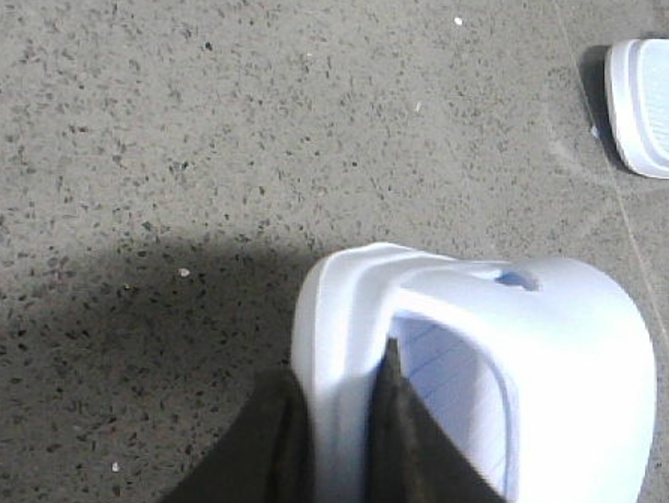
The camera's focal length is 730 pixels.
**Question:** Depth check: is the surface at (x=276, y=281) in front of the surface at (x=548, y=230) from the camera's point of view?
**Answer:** Yep

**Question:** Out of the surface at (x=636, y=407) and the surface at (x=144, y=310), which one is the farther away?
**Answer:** The surface at (x=144, y=310)

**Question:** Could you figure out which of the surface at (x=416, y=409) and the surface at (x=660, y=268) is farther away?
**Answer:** The surface at (x=660, y=268)

